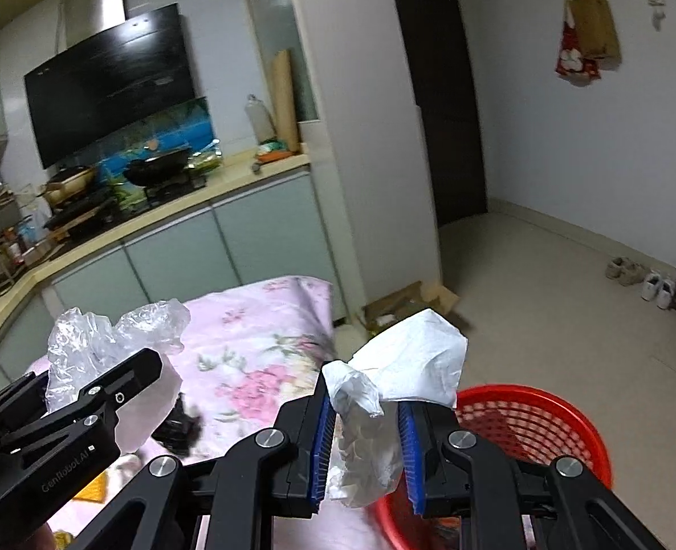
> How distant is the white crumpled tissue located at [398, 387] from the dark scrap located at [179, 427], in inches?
Around 12.0 inches.
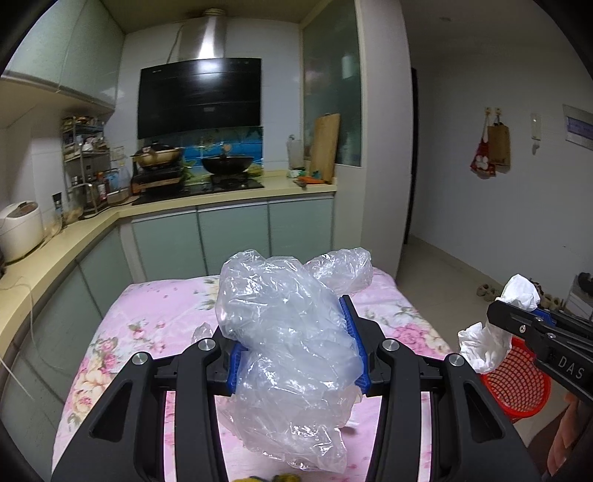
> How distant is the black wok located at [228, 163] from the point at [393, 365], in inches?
Around 49.2 inches.
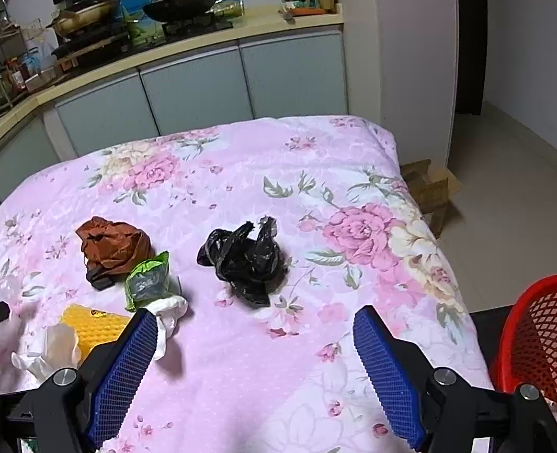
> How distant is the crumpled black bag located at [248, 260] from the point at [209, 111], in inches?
Around 39.7 inches.
